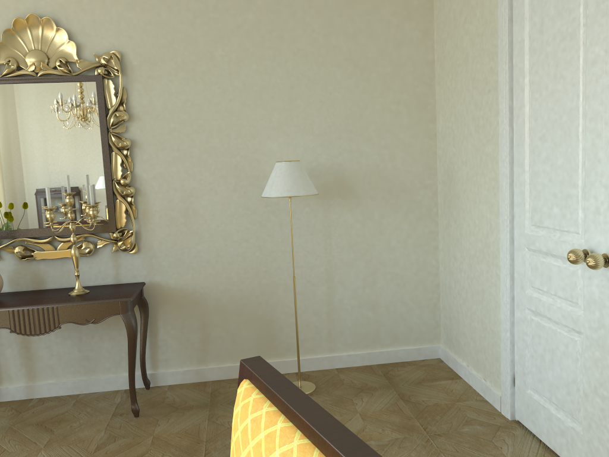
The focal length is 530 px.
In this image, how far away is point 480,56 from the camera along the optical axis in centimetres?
314

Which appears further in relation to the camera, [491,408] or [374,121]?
[374,121]

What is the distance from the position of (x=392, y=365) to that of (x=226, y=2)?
2.85 meters

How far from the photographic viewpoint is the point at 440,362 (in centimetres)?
397

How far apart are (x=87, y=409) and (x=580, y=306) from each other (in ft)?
9.84

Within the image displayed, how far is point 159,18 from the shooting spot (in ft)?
11.6

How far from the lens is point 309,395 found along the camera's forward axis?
11.5 feet

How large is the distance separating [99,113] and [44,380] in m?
1.89

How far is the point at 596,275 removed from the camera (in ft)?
7.39

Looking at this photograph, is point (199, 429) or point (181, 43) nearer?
point (199, 429)

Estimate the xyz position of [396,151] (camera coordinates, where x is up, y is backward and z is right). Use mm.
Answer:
(563, -3859, 672)

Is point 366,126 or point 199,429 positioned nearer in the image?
point 199,429

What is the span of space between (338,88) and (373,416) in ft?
7.25

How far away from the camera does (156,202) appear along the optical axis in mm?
3669

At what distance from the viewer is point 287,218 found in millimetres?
3804

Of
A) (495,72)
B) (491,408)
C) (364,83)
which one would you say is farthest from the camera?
(364,83)

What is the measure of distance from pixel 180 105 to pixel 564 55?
2.38 meters

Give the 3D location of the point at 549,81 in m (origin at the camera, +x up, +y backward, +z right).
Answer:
(0.70, -2.50, 1.16)

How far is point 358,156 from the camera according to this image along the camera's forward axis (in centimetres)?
383

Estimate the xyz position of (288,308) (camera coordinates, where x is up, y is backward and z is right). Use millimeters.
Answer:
(-588, -3874, -116)

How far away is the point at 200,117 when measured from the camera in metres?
3.65

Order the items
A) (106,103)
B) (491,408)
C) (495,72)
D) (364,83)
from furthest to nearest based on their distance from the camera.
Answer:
1. (364,83)
2. (106,103)
3. (491,408)
4. (495,72)

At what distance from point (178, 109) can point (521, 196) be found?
2.28 meters
